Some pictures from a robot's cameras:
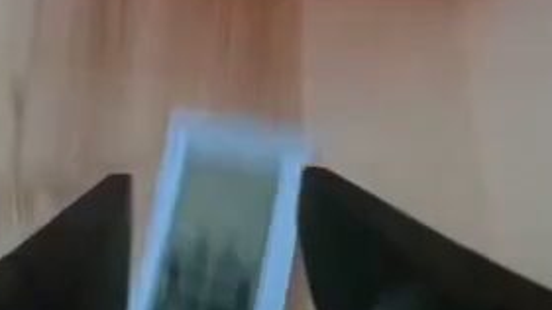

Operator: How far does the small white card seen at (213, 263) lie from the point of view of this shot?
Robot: About 5.9 inches.
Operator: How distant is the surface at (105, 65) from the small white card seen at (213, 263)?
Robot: About 2.6 inches.
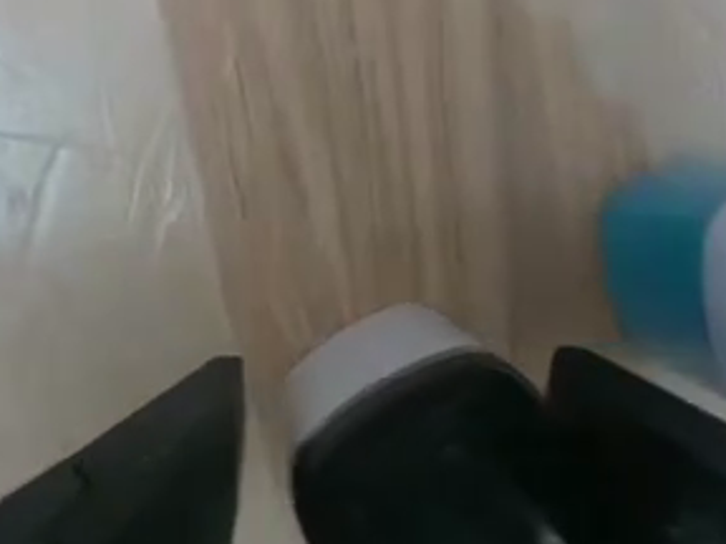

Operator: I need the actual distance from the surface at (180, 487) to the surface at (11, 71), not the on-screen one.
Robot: About 2.6 inches.
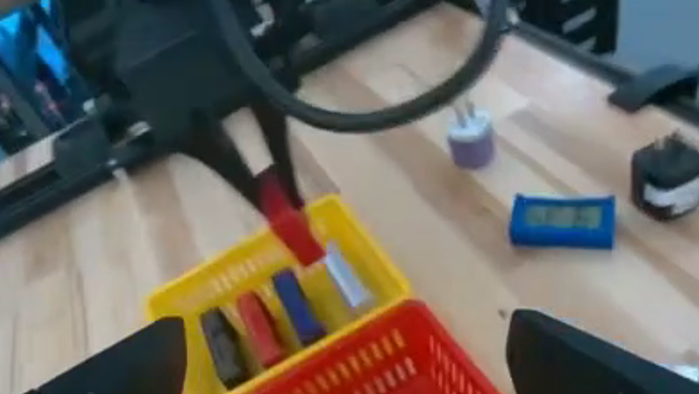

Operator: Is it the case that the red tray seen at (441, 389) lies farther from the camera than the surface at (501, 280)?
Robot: No.
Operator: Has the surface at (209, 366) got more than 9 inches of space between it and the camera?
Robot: Yes.
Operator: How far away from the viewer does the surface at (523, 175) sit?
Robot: About 17.7 inches.
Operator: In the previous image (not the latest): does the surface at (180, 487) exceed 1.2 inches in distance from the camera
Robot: Yes.
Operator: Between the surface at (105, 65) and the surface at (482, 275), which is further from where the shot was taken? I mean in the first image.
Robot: The surface at (105, 65).
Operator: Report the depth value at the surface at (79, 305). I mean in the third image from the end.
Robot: About 2.6 inches.
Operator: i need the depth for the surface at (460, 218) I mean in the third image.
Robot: About 17.1 inches.
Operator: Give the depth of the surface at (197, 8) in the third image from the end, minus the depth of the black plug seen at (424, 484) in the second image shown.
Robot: 3.7 inches.
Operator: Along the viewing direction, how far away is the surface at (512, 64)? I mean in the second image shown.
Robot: About 4.8 inches.
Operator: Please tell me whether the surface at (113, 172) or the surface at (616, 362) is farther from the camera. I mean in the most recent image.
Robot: The surface at (113, 172).
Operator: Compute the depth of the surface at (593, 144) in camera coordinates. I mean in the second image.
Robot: About 4.9 inches.
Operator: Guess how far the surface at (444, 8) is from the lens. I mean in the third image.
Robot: About 26.8 inches.
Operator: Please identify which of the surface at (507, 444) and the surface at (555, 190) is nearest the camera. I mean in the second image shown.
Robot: The surface at (507, 444).
